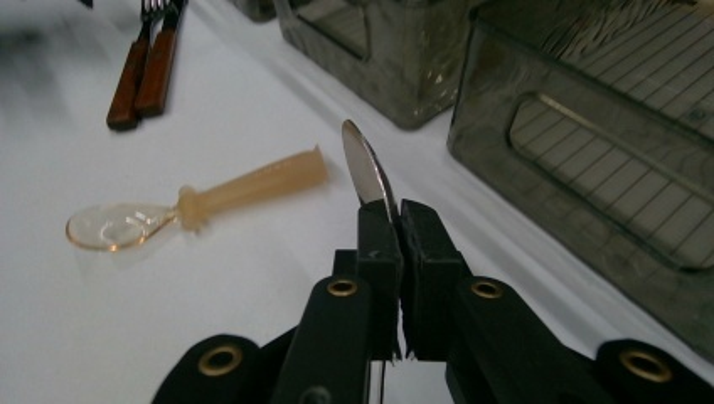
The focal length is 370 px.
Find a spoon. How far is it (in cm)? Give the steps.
Location: (108, 228)
Opposite edges: (67, 238), (326, 170)
Apparent span = sqrt((326 - 67)^2 + (238 - 170)^2) = 268 px
Physical span: about 12.8 cm
Distance from the camera = focal length * physical span / apparent span = 370 * 12.8 / 268 = 17.7 cm
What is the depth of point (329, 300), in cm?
6.6
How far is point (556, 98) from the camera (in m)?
0.13
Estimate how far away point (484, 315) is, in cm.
6.2
